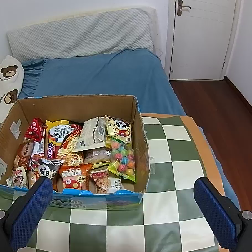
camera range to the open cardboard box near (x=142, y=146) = 35.4cm
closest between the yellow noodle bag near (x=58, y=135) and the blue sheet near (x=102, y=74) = The yellow noodle bag
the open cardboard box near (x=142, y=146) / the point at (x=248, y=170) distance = 141.5cm
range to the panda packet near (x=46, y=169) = 33.4cm
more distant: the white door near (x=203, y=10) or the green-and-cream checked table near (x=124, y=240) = The white door
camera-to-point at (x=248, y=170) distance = 120.9cm
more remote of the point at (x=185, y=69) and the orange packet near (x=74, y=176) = The point at (x=185, y=69)
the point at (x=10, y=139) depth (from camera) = 38.2cm
